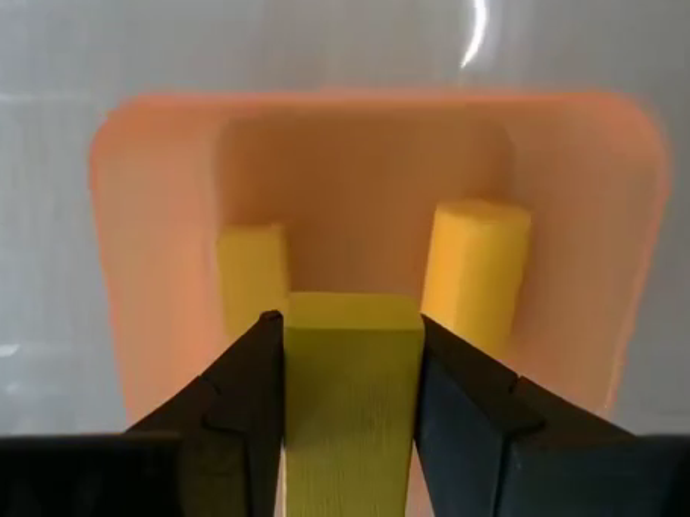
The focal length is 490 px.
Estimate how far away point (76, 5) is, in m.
0.170
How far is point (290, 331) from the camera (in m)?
0.090
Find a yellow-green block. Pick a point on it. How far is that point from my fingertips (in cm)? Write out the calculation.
Where the fingertips would meet: pixel (345, 334), depth ≈ 11.0 cm
Yellow-green block: pixel (254, 272), depth ≈ 17.6 cm
Ahead = object depth − fingertip depth = 17.6 − 11.0 = 6.6 cm
Right of the fingertips ≈ -2.7 cm
Down from the fingertips ≈ -1.1 cm
Straight-line distance = √(ahead² + right² + down²) = √(6.6² + (-2.7)² + (-1.1)²) = 7.2 cm
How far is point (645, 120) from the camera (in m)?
0.165
